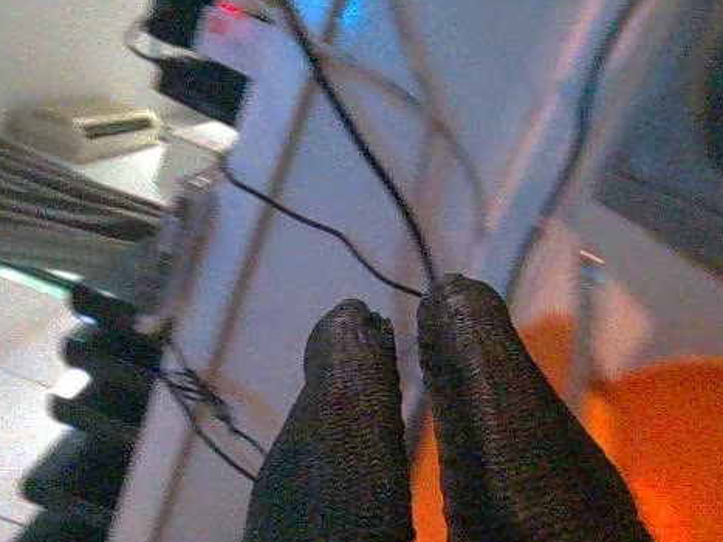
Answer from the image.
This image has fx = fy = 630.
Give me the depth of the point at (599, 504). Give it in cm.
6.0 cm from the camera.

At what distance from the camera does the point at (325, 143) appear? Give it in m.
I'd say 0.446 m.

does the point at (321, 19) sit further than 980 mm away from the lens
no

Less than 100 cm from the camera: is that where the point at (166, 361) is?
yes

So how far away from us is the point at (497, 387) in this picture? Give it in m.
It's roughly 0.071 m from the lens.

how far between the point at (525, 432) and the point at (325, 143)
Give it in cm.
39.7 cm or so.

